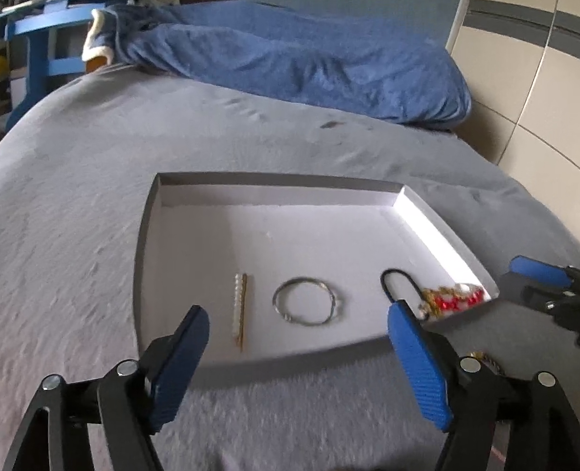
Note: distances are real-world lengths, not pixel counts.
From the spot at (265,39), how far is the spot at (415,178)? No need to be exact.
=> About 70 cm.
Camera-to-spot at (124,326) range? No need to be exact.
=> About 16 cm.
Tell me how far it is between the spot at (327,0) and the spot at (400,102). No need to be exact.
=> About 101 cm.
